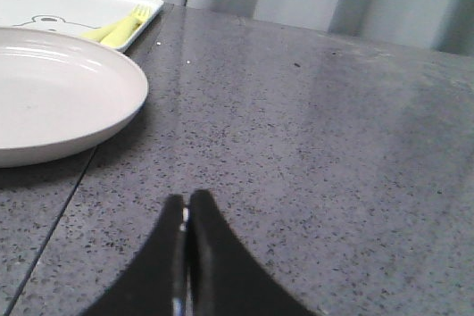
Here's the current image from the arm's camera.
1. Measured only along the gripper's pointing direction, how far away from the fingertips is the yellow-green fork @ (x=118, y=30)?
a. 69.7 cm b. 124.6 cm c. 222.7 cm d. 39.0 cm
d
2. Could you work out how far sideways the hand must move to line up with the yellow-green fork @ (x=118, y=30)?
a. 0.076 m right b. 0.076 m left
b
